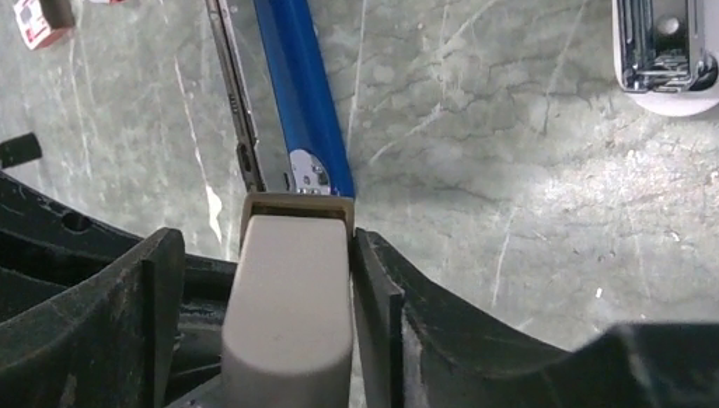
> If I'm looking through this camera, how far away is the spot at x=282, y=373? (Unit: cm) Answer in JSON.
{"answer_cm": 10.5}
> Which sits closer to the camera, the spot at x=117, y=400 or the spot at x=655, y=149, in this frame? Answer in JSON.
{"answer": "spot at x=117, y=400"}
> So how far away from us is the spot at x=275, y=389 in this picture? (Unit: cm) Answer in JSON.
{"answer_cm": 10.5}
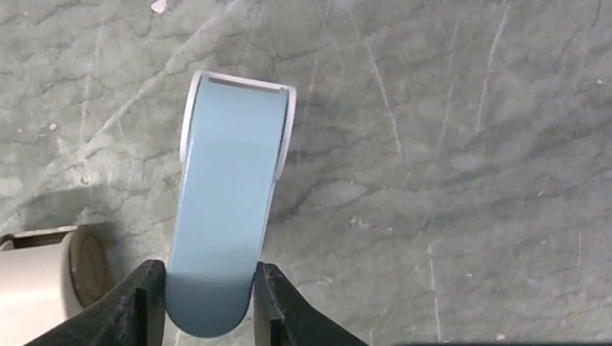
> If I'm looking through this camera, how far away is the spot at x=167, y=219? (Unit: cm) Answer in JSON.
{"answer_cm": 16.8}
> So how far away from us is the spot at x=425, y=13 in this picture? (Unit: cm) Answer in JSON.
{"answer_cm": 15.8}
